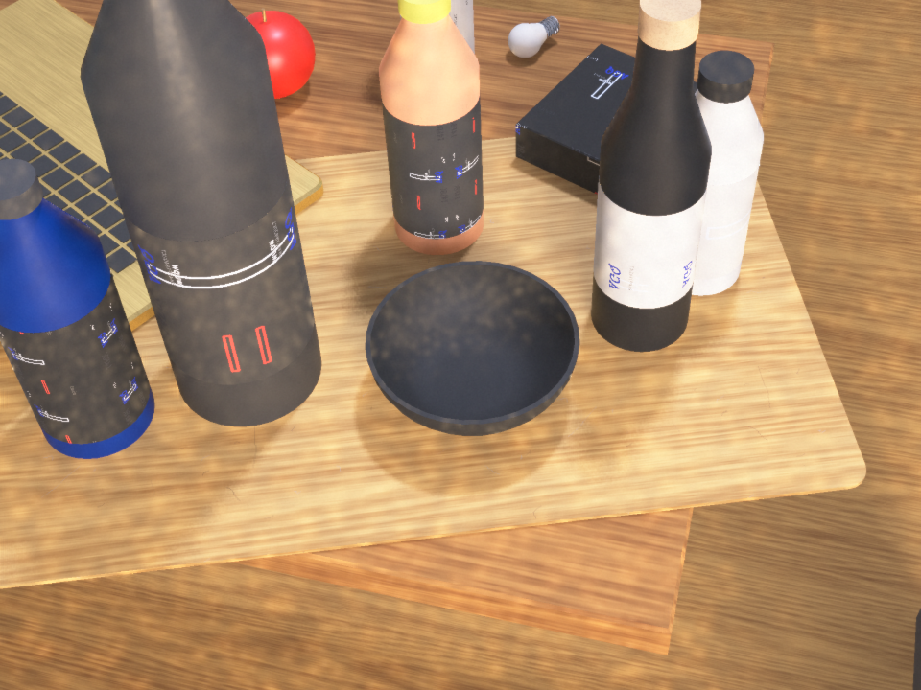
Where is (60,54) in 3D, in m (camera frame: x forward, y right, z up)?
(1.003, -0.300, 0.218)

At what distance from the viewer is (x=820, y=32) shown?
2280 millimetres

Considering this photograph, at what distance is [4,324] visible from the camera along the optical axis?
27.16 inches

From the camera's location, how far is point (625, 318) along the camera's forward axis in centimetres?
79.2

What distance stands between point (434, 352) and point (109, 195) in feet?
0.851

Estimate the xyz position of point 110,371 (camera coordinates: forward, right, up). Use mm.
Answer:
(733, -192, -14)

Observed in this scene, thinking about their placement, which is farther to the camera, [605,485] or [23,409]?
[23,409]

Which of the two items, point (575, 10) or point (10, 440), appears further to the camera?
point (575, 10)

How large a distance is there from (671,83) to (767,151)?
1.476 meters

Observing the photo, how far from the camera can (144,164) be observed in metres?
0.631

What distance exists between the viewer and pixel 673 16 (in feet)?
2.123

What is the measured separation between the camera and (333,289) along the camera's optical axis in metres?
0.854

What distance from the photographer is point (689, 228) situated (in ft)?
2.429

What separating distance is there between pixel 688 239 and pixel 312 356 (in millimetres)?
228

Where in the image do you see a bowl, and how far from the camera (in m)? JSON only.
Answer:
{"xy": [472, 347], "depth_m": 0.813}

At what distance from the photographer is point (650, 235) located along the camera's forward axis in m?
0.735

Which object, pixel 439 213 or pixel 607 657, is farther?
pixel 607 657

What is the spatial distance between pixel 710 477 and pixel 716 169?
17.5 cm
